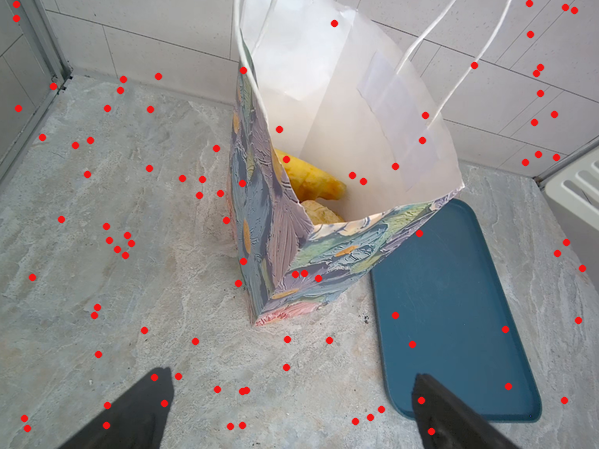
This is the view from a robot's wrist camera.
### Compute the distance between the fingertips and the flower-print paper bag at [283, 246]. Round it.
The gap between the jaw tips and the flower-print paper bag at [283, 246] is about 0.09 metres.

